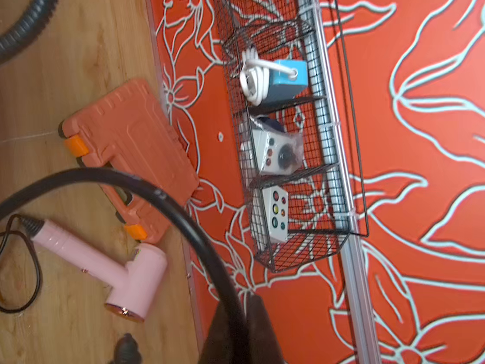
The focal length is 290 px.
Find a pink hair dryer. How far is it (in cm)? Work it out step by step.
Position in the image: (134, 280)
Edges: (31, 236), (156, 288)
Apparent span = √((156 − 31)² + (288 − 236)²) = 135 px
True span ≈ 19.5 cm
Depth = focal length × true span / apparent span = 290 × 19.5 / 135 = 41.9 cm
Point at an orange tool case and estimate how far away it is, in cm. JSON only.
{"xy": [120, 133], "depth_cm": 49.0}
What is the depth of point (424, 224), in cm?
45.6
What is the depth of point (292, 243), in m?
0.56
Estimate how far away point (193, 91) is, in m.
0.68
